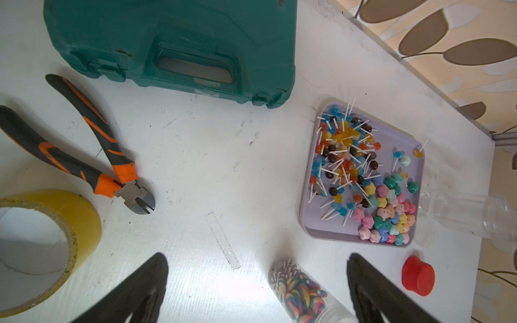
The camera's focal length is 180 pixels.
**Should a planner that only sees the left half of the picture be able to grasp the yellow tape roll?**
Yes

**Which side of the gripper, left or right, faces away from the yellow tape roll in the camera image?**
Right

